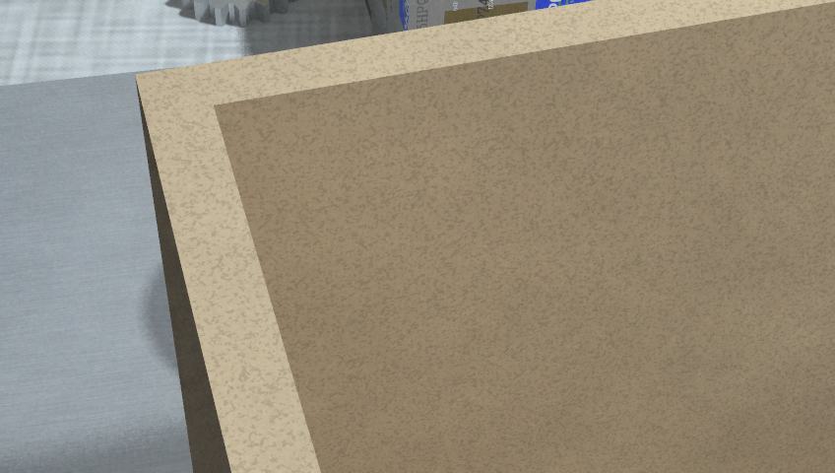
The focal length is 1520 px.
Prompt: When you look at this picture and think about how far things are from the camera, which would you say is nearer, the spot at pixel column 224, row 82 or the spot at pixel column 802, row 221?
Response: the spot at pixel column 224, row 82

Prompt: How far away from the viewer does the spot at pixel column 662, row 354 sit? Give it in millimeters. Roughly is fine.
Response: 345mm

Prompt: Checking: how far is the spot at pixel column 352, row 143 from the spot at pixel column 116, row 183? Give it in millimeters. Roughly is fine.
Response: 234mm

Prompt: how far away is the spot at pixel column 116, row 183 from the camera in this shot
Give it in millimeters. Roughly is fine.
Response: 492mm

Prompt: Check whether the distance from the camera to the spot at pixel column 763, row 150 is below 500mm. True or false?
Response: true

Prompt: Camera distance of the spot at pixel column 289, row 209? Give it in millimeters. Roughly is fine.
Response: 281mm

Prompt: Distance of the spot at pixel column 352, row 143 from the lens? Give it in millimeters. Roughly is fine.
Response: 274mm

